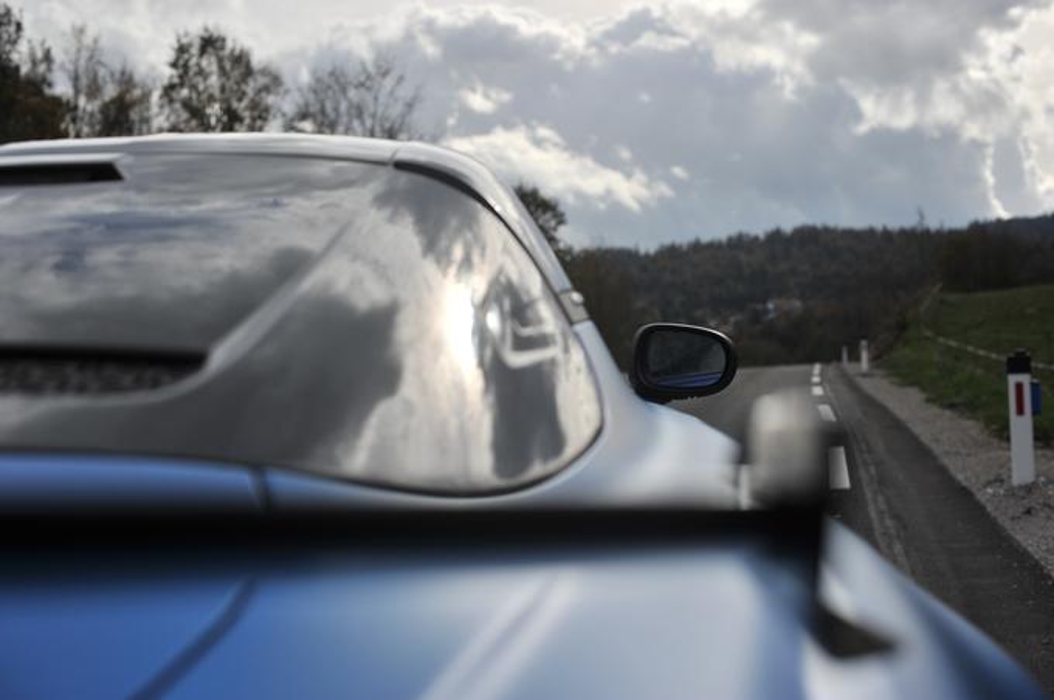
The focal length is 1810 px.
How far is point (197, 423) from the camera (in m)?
2.353
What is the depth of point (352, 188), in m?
2.619
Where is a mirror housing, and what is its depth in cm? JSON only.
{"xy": [681, 361], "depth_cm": 343.6}
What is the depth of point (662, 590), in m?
2.353
